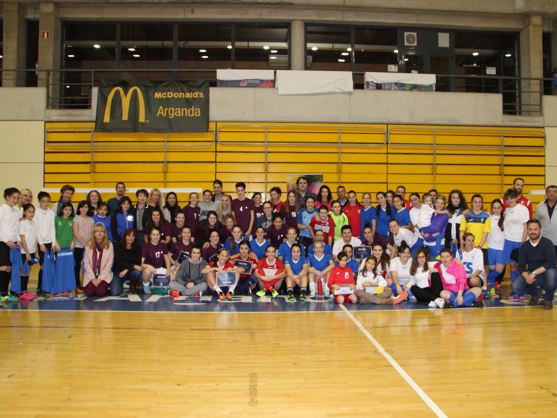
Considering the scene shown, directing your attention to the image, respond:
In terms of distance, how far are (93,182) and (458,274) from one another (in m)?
9.83

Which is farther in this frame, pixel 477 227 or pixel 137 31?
pixel 137 31

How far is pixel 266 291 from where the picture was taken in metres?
7.79

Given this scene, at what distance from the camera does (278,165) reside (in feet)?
40.4

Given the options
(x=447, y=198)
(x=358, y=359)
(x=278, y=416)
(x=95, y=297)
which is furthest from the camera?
(x=447, y=198)

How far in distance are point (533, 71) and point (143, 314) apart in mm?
13704

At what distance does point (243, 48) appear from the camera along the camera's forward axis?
1471cm

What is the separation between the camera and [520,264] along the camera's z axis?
7.12 m

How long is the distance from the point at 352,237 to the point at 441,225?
1.70 metres

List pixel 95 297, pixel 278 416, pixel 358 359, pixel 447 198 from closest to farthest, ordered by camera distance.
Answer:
1. pixel 278 416
2. pixel 358 359
3. pixel 95 297
4. pixel 447 198

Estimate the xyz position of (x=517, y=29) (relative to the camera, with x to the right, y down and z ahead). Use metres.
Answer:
(7.75, -5.82, 13.95)

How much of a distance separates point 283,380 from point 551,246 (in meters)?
5.38

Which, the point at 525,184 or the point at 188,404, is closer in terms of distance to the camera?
the point at 188,404

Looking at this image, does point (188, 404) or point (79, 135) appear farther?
point (79, 135)

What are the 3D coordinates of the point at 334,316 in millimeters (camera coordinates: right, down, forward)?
(789, 1506, 6047)

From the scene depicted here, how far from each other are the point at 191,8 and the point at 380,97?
6.32m

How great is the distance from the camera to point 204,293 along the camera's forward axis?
784 centimetres

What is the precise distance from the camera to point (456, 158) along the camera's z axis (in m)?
12.6

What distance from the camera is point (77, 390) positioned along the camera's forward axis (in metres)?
3.58

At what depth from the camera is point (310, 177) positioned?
12351 millimetres

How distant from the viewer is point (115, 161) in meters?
12.2

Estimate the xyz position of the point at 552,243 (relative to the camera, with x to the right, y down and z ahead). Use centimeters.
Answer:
(459, 58, 717)

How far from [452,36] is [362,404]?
537 inches
